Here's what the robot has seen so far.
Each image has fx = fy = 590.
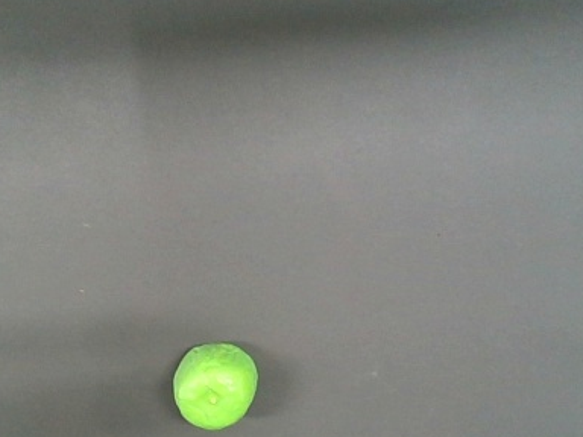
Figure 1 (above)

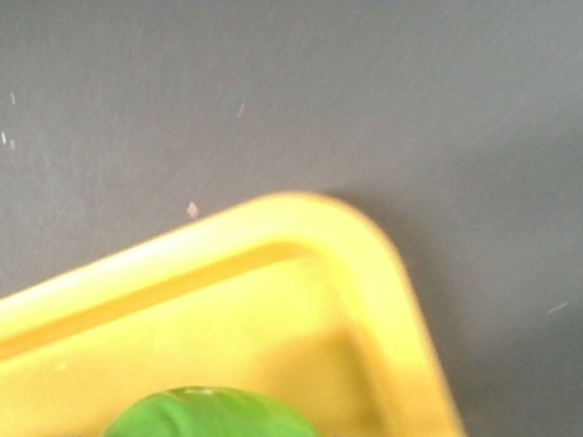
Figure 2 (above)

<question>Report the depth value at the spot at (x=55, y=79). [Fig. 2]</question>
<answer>0.221 metres.</answer>
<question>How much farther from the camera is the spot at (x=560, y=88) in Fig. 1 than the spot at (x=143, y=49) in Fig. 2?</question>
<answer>0.340 metres.</answer>
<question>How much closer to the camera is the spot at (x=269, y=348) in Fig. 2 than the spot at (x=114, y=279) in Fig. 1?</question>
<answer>0.321 metres.</answer>
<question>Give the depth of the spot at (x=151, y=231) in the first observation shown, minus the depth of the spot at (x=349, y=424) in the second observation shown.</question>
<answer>0.320 metres.</answer>
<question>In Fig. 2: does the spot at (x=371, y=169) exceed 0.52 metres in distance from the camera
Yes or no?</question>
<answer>No.</answer>
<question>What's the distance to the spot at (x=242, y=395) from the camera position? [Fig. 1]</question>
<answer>0.498 metres.</answer>
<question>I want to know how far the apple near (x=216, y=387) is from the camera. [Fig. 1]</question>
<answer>0.489 metres.</answer>
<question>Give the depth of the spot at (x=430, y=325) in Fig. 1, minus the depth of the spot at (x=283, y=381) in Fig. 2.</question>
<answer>0.347 metres.</answer>
